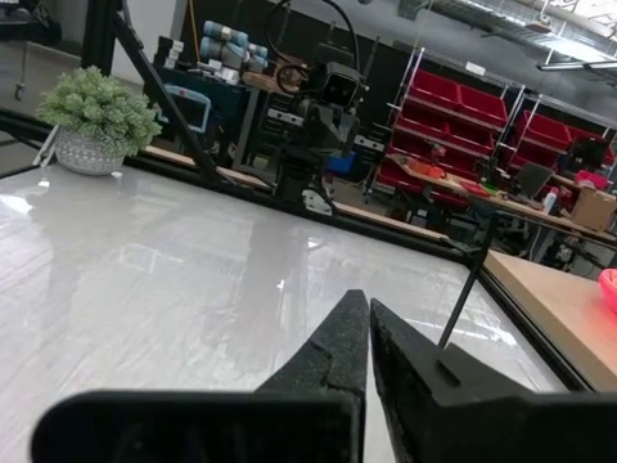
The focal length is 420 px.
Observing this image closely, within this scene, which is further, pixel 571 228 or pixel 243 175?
pixel 571 228

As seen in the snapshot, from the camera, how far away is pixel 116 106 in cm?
59.0

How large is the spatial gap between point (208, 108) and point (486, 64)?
316.0 cm

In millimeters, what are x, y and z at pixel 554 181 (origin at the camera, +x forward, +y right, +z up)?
(3499, 2107, 424)

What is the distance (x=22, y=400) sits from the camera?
0.258 m

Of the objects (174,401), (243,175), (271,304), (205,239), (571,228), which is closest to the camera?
(174,401)

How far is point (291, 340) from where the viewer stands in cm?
40.2

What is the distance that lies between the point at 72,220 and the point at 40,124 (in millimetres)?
337

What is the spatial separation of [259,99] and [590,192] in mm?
2635

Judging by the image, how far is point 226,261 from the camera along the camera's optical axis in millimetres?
510

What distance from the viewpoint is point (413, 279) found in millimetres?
645

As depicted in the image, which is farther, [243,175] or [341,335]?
[243,175]

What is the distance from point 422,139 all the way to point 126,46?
10.836ft

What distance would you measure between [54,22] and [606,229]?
148.52 inches

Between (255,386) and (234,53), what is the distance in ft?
8.819

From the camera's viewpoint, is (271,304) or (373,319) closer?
(373,319)

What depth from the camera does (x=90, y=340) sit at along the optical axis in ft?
1.055

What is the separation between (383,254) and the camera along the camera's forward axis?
721 millimetres

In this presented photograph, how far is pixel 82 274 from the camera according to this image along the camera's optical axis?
1.307 ft

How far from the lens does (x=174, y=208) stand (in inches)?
24.30

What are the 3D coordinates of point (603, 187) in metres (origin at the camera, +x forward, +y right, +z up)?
(3.469, 2.520, 0.379)

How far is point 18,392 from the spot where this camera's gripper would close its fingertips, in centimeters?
25.9

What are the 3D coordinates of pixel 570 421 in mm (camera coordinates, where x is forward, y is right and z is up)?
(35, 23, -16)

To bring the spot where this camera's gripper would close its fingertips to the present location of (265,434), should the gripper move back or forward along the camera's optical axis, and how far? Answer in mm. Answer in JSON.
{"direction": "back", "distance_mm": 71}

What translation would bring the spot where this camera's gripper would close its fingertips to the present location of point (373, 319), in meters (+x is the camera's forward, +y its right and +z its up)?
(-0.020, 0.000, 0.001)

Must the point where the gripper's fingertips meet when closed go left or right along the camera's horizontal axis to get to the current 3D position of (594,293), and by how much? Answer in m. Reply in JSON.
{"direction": "right", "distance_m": 0.212}

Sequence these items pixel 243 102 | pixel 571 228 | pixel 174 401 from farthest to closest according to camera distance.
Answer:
pixel 571 228 → pixel 243 102 → pixel 174 401
